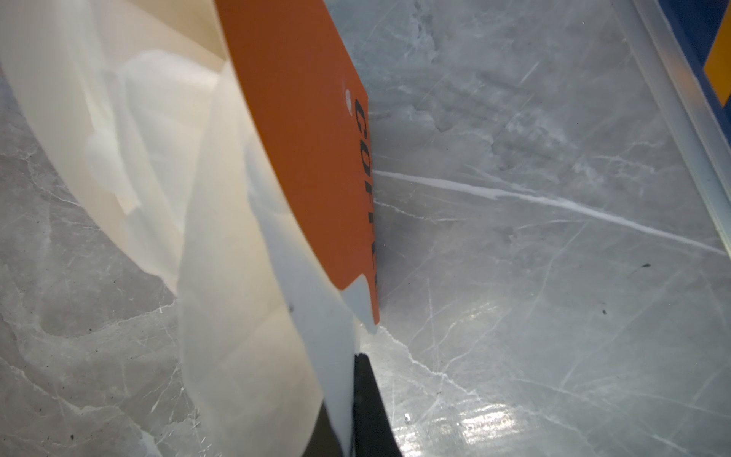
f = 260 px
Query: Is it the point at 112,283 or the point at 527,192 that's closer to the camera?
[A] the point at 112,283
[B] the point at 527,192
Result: B
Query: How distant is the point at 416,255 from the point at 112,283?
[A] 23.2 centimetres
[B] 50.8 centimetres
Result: A
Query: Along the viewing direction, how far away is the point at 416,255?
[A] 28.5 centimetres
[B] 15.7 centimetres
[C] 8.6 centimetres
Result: B
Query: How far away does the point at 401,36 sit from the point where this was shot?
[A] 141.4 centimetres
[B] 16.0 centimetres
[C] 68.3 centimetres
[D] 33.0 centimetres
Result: B
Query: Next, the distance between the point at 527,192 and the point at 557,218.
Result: 2.1 centimetres
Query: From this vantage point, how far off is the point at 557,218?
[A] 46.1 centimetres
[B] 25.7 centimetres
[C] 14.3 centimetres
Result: C
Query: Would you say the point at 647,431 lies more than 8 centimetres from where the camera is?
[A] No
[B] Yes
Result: B
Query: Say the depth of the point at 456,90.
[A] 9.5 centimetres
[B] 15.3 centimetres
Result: B
